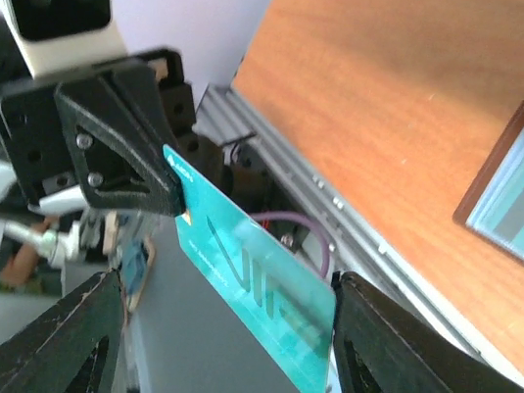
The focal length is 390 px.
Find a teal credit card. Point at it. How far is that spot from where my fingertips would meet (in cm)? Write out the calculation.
Where the fingertips would meet: at (225, 291), depth ≈ 9.5 cm
Teal credit card: at (281, 300), depth ≈ 10.8 cm
Ahead = object depth - fingertip depth = 10.8 - 9.5 = 1.3 cm
Right of the fingertips ≈ 1.6 cm
Down from the fingertips ≈ 0.7 cm
Distance = sqrt(ahead^2 + right^2 + down^2) = sqrt(1.3^2 + 1.6^2 + 0.7^2) = 2.2 cm
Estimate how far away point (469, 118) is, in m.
0.30
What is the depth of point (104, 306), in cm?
8.8
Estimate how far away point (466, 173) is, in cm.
29.6
